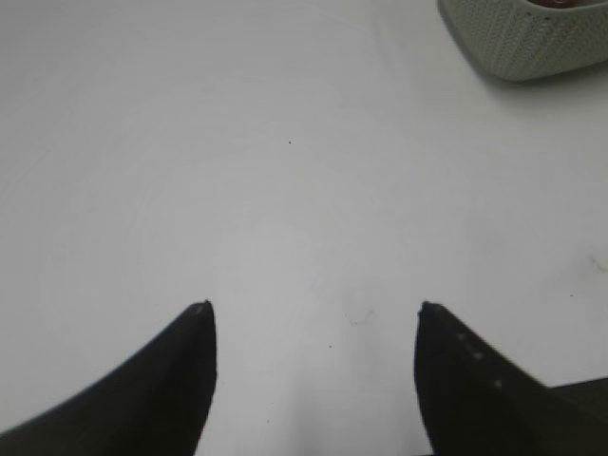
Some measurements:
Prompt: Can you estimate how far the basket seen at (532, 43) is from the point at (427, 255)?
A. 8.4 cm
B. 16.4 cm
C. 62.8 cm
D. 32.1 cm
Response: B

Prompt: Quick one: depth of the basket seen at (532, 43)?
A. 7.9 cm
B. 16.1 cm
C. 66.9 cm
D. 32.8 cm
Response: D

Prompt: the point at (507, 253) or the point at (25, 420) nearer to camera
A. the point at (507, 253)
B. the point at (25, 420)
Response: B

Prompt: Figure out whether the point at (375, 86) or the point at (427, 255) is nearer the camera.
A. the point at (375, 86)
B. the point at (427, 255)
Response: B

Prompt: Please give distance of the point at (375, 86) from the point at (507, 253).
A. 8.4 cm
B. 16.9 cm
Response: B

